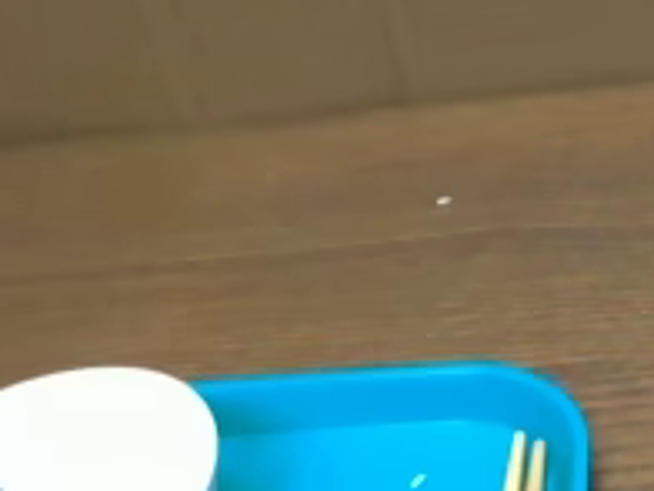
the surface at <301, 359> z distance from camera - 17.9 inches
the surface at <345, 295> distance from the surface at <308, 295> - 0.7 inches
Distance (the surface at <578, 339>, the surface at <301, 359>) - 4.4 inches
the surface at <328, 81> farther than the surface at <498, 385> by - 11.0 inches
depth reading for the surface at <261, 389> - 16.2 inches
